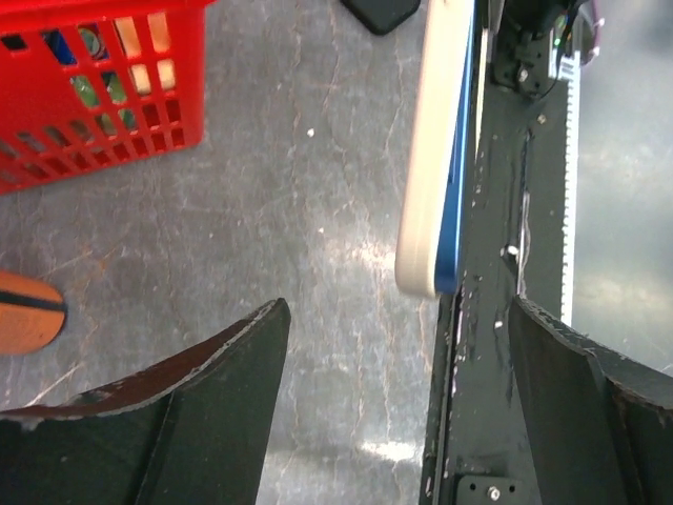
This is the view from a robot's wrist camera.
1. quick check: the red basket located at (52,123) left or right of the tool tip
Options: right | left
left
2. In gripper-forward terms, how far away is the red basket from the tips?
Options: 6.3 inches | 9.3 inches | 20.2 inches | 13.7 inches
6.3 inches
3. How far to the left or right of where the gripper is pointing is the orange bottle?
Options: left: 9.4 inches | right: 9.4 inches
left: 9.4 inches
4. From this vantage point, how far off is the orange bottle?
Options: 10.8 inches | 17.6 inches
10.8 inches
